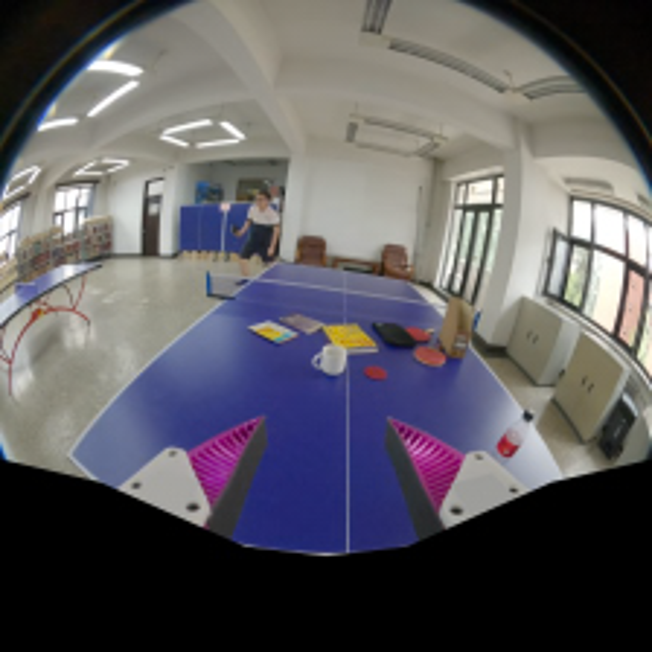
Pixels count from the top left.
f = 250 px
Range to point [251, 344]? Measure in cm. A rough figure will do. Spell it out.
Answer: One hundred six centimetres.
If I'm looking through this camera, how far away is point [292, 388]? Measure in cm. A rough figure will do. Spell it out.
Answer: Eighty-three centimetres.
Let me know the depth of point [173, 205]. Measure in cm. A rough figure will do. Spell it out.
Answer: Six hundred centimetres.
How far does the camera sit from point [307, 344]? Measure in cm. A rough figure will do. Spell it out.
Answer: One hundred thirteen centimetres.
Is point [510, 263] in excess of 200 centimetres from the lens? Reply YES or NO.
Answer: YES.
Tell me how far it is between point [292, 388] and point [170, 181]. Measure in cm. A rough figure will do. Spell it out.
Answer: Eight hundred two centimetres.
